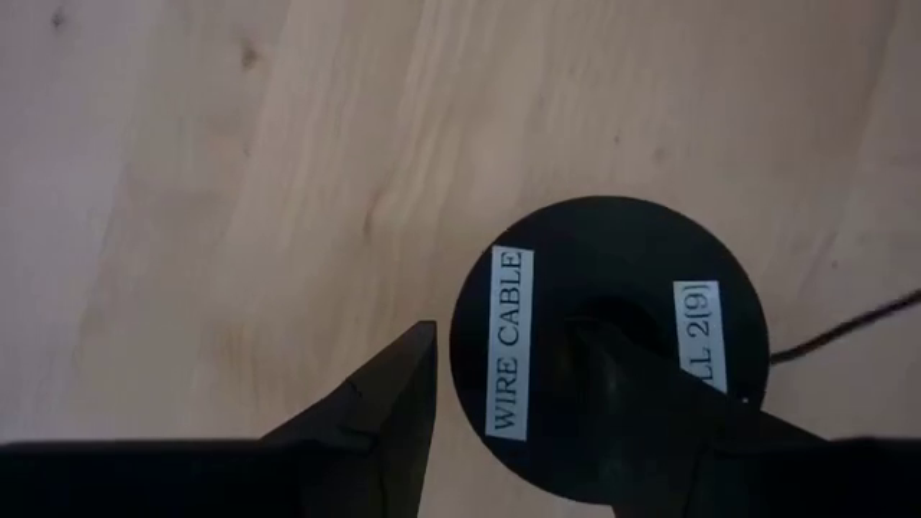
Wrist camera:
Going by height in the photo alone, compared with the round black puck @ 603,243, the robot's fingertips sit lower.
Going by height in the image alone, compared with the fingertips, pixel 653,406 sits lower.
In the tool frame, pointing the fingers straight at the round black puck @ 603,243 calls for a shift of 0.022 metres right and 0.023 metres up.
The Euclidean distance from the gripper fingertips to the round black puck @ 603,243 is 0.032 metres.
